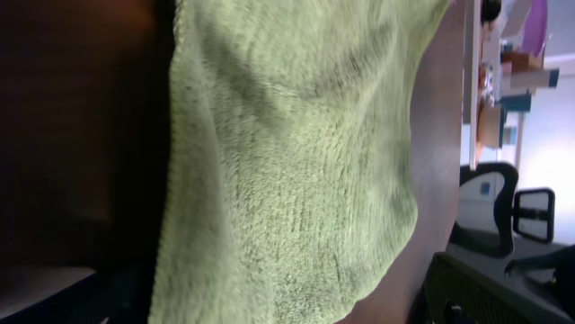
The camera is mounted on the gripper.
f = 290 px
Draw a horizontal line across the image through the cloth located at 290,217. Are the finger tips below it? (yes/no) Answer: yes
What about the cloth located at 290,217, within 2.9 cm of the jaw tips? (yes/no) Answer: no
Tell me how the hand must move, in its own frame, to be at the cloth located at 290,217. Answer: right by 0.1 cm / down by 2.5 cm / forward by 6.0 cm
